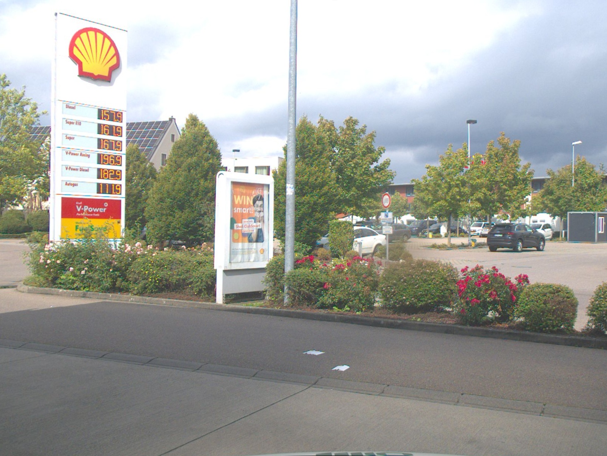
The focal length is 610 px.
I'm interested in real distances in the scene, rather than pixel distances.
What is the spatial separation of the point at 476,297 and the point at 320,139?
736 inches

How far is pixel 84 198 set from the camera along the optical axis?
17.4 meters

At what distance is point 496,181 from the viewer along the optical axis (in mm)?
42720

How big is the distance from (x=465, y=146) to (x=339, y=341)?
1335 inches

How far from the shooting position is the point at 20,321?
10.8m

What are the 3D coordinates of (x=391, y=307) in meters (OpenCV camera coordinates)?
(1.54, 1.32, 10.69)

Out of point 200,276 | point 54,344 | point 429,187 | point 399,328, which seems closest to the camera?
point 54,344

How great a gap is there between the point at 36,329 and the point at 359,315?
16.8 feet

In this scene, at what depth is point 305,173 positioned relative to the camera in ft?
86.8

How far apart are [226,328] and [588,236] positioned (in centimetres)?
4585

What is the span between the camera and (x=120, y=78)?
18.1 m

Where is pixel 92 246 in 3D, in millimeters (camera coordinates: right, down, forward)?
(-5045, 421, 14943)

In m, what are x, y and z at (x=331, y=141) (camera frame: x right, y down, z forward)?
(1.43, -4.22, 31.43)

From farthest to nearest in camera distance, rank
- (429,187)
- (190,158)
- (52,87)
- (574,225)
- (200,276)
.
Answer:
(574,225)
(429,187)
(190,158)
(52,87)
(200,276)

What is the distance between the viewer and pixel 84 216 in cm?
1738

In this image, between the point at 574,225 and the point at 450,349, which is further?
the point at 574,225

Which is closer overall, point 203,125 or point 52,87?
point 52,87

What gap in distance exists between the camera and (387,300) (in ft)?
34.6

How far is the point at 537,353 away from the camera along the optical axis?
7632 mm

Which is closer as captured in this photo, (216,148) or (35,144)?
(216,148)

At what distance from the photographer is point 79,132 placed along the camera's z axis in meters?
17.3

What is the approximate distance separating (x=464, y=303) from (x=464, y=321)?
13.9 inches

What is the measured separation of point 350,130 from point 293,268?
21.9m
